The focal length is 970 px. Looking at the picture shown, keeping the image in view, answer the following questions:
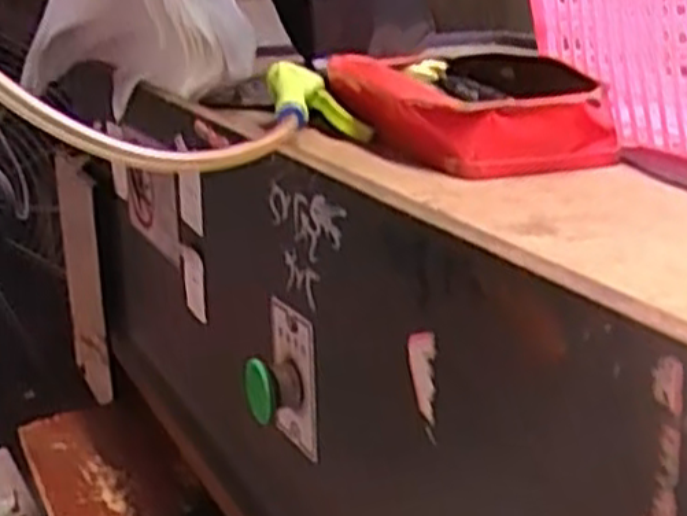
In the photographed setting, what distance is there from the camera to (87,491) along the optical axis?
2.815ft

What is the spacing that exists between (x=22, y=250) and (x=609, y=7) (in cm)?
107.7

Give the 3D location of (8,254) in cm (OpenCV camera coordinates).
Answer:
(-49.9, -0.5, 144.9)

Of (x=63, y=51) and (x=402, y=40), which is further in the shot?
(x=63, y=51)

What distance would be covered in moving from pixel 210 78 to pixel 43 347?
86.1 cm

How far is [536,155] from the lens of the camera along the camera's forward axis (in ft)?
1.951

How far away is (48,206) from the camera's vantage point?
6.164 feet

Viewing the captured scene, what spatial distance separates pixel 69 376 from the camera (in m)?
1.619

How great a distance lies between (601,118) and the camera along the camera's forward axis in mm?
602

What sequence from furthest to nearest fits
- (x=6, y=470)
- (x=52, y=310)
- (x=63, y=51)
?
1. (x=52, y=310)
2. (x=6, y=470)
3. (x=63, y=51)

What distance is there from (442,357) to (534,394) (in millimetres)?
65

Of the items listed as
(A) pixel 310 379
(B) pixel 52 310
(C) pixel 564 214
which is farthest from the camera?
(B) pixel 52 310

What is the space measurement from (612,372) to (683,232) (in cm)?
16.8

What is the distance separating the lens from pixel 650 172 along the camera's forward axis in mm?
610

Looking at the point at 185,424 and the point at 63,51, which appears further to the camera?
the point at 63,51

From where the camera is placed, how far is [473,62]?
0.801 m

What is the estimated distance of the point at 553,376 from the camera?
37.0 cm

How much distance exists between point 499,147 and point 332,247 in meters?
0.128

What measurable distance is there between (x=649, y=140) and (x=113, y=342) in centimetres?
59.0

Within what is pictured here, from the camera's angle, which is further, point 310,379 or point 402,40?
point 402,40

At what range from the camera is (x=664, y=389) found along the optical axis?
0.315 m

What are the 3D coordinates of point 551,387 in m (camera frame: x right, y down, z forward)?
(0.080, 0.050, 0.373)

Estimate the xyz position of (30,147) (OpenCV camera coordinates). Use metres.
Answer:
(-0.566, -0.200, 1.761)
